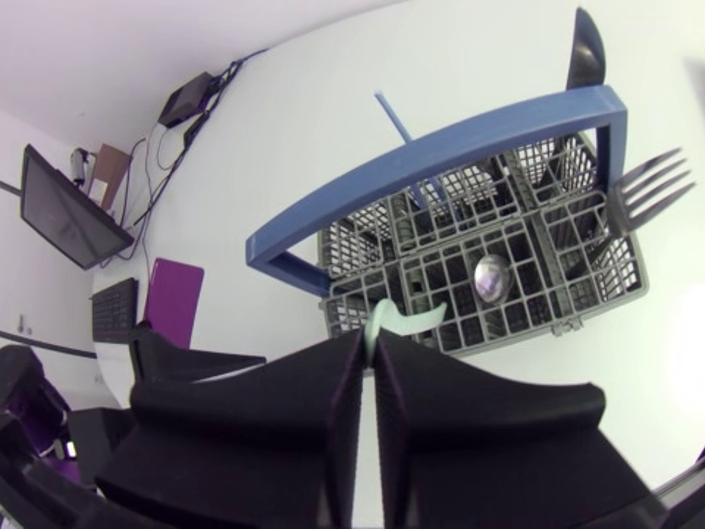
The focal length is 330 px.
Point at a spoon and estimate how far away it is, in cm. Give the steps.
Pixel: (489, 276)
Opposite edges: (492, 254), (492, 306)
Span in pixels = 306 - 254 = 52 px
Actual span ≈ 2.9 cm
Depth = focal length × actual span / span in pixels = 330 × 2.9 / 52 = 18.4 cm
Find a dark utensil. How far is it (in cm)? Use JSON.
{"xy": [585, 52], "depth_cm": 10.3}
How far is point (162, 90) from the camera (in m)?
0.943
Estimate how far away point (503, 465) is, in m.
0.038
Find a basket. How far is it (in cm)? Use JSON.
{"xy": [563, 316], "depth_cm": 17.0}
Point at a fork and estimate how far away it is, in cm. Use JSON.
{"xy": [646, 184], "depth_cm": 10.6}
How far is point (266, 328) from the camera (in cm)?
43.9
